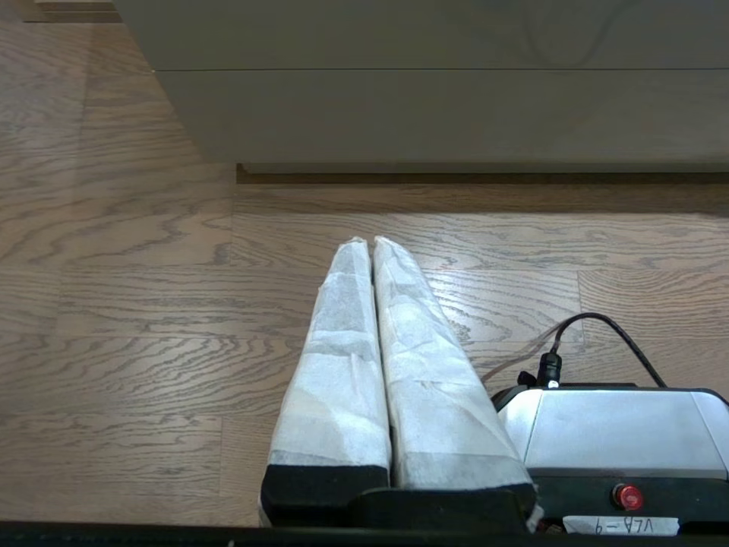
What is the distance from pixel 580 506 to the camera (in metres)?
0.582

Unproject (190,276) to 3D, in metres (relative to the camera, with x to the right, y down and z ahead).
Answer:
(-0.307, 0.006, 0.847)

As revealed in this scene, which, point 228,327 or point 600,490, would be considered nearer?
point 600,490

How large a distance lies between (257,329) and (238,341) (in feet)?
0.125

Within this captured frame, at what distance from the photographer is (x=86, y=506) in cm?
75.0

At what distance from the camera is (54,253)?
0.834 metres

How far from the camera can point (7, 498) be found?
2.436 ft

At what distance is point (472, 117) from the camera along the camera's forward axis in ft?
2.278

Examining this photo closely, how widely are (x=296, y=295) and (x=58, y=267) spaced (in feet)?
1.398

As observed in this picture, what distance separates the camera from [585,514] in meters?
0.581

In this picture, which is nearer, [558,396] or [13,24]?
[558,396]

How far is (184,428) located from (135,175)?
463 millimetres

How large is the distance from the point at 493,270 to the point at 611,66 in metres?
0.380

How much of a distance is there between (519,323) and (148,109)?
2.589 ft

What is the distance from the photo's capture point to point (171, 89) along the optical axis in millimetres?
595

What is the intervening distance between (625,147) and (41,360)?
101.8cm

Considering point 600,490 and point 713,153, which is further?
point 713,153

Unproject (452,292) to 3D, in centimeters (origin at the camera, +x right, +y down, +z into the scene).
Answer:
(15.1, 3.4, 88.1)

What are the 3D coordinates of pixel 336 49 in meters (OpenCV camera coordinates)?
(-0.032, -0.248, 0.549)

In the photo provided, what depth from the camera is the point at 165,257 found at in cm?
85.1

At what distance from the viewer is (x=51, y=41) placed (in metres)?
0.925
